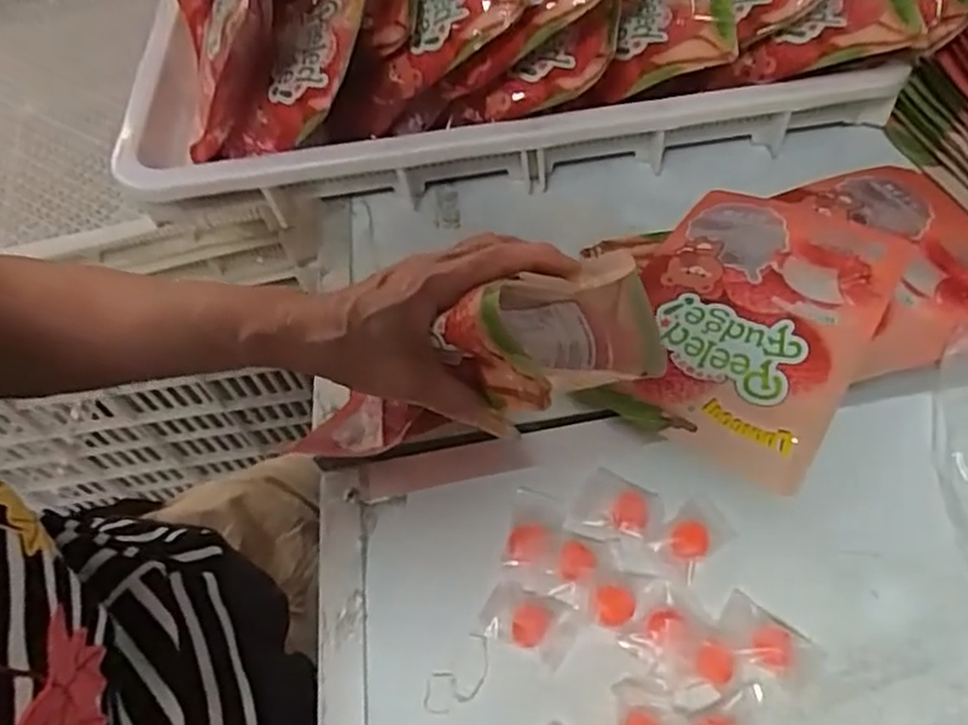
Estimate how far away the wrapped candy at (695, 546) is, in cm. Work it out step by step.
Edge pixels: (716, 509), (662, 570)
Physical size ≈ 4.6 cm
Size in pixels = √((716 − 662)² + (570 − 509)²) = 81 px
Focal length ≈ 710 px
Depth = focal length × physical size / size in pixels = 710 × 4.6 / 81 = 40.3 cm
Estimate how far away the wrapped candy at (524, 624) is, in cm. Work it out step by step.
Edge pixels: (486, 604), (573, 641)
Physical size ≈ 5.1 cm
Size in pixels = √((573 − 486)² + (641 − 604)²) = 95 px
Depth = focal length × physical size / size in pixels = 710 × 5.1 / 95 = 38.1 cm
